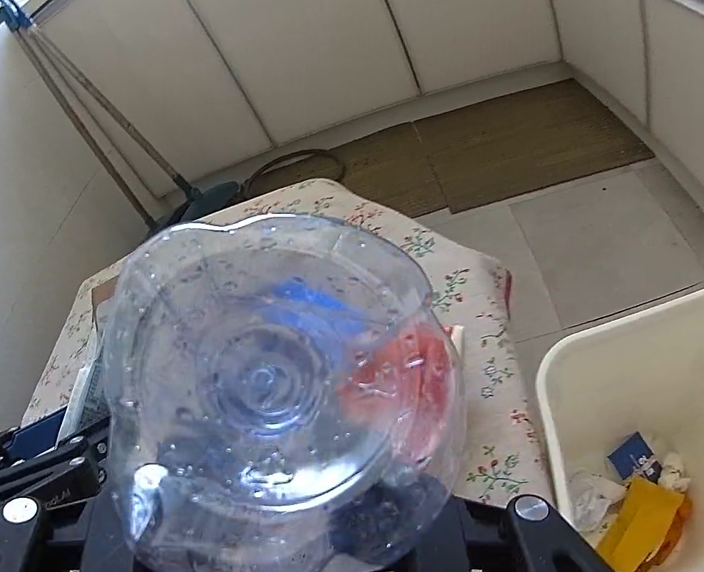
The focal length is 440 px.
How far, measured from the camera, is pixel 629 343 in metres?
0.311

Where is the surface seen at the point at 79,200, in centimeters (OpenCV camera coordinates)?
(-61.7, -20.0, 85.6)

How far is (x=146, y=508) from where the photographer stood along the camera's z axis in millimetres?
59

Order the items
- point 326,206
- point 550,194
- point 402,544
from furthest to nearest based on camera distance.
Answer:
1. point 550,194
2. point 326,206
3. point 402,544

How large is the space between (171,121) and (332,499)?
3.699 feet

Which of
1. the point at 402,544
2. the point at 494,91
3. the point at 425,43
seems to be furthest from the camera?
the point at 494,91

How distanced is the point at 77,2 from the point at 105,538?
113.2 centimetres

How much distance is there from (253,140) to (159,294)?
1088mm

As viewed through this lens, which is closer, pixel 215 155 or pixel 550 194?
pixel 550 194

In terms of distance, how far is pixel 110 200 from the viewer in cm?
95.6

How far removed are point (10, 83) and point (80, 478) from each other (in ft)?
3.262

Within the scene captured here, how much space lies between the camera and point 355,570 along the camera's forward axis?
6.1cm

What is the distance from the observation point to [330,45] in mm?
902

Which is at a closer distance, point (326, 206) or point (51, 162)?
point (326, 206)

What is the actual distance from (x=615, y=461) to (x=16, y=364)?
36.44 inches

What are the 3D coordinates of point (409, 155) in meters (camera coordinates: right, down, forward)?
(0.141, -0.305, 1.007)

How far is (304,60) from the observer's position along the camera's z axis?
0.926 meters

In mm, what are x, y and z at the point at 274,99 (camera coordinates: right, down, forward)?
(-175, -455, 991)

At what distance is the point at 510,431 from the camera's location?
0.289 m

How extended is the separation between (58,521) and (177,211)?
1073 mm

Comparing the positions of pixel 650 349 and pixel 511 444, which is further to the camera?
pixel 650 349

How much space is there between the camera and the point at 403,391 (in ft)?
0.249

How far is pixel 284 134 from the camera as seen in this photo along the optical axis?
1.069 meters
